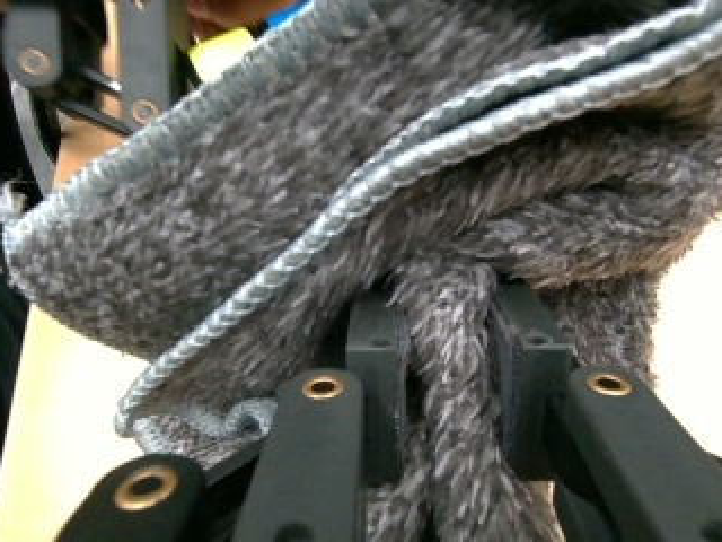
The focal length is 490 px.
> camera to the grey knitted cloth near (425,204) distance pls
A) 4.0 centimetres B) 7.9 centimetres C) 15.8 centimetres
B
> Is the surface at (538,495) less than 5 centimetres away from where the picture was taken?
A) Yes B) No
B
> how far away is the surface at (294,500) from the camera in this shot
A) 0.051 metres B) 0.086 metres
A
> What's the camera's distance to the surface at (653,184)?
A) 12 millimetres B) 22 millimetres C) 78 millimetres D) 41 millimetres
C
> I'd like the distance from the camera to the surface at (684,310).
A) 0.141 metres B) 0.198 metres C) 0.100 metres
B
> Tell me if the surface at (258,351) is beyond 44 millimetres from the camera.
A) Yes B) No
A
